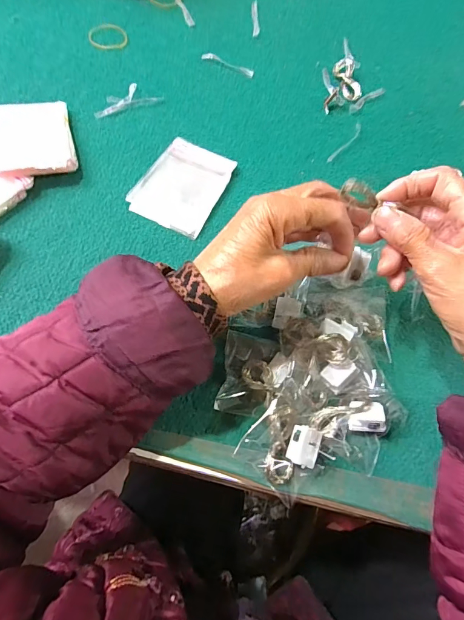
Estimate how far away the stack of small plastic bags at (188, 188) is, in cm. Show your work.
Opposite edges: (198, 146), (160, 225)
Actual size: about 8.8 cm
Size in pixels = sqrt((198 - 160)^2 + (225 - 146)^2) = 88 px
Focal length: about 370 px
Depth = focal length * actual size / size in pixels = 370 * 8.8 / 88 = 37.0 cm
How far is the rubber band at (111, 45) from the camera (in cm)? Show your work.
Opposite edges: (87, 37), (128, 37)
Actual size: about 4.9 cm
Size in pixels = 128 - 87 = 41 px
Depth = focal length * actual size / size in pixels = 370 * 4.9 / 41 = 44.2 cm
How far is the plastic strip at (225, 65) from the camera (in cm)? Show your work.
Opposite edges: (202, 55), (254, 75)
Actual size: about 6.6 cm
Size in pixels = sqrt((254 - 202)^2 + (75 - 55)^2) = 56 px
Depth = focal length * actual size / size in pixels = 370 * 6.6 / 56 = 43.6 cm
